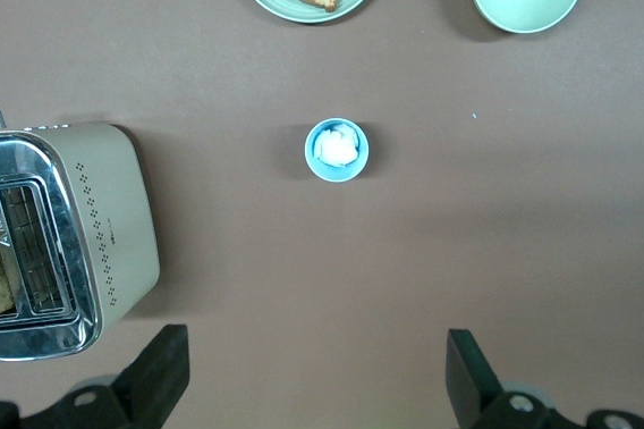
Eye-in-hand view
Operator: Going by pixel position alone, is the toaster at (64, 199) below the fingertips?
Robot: no
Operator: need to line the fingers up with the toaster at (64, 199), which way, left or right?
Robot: left
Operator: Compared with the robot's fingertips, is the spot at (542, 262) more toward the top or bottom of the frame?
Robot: top
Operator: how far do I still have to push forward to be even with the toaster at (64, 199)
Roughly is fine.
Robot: approximately 0.29 m
